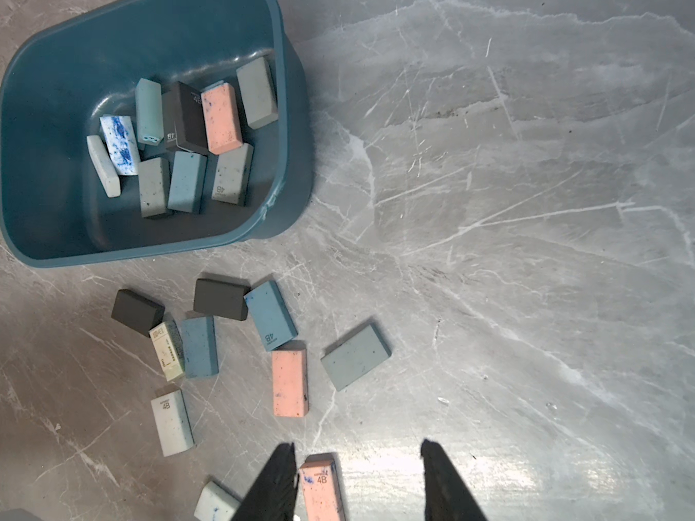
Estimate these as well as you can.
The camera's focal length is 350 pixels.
Query: What lateral offset separates the teal storage box seen at [4, 124] from the gripper's fingertips?
A) 27.5cm right
B) 27.5cm left
Result: B
Query: how far the pink eraser seen at [323, 497] from gripper fingers
A) 57.6cm
B) 32.2cm
C) 18.0cm
D) 10.1cm
Result: C
Query: Tell me the along-axis distance from the gripper's tips to the teal storage box seen at [4, 124].
A) 21.8cm
B) 42.5cm
Result: A
Query: Vertically, in the tool's frame, how far is it from the tool tip's line to the teal storage box seen at [4, 124]?
A) 6.0cm up
B) 6.0cm down
Result: A
